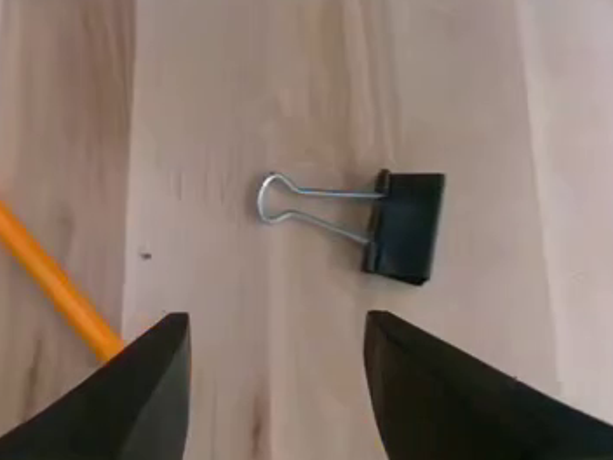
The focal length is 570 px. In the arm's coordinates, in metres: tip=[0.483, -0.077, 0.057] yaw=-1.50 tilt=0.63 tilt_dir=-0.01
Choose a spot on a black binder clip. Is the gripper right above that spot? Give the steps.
Black binder clip: pixel (378, 222)
Spot straight below the gripper: (254, 351)
Gap right in the picture ≈ 0.038 m
Gap up in the picture ≈ 0.037 m
Picture right, in the arm's axes = (cos(yaw), sin(yaw)) = (cos(-1.50), sin(-1.50)) = (0.071, -0.997)
Picture up, in the arm's axes = (-sin(yaw), cos(yaw)) = (0.997, 0.071)
Move = gap right × picture right + gap up × picture up = 0.038 × (0.071, -0.997) + 0.037 × (0.997, 0.071) = (0.040, -0.035) m
New position = tip + move = (0.483, -0.077) + (0.040, -0.035) = (0.523, -0.112) m
Length of the move = √(0.040² + (-0.035)²) = 0.053 m
Lined up (within 0.02 m)? 0.053 ≥ 0.02, so no
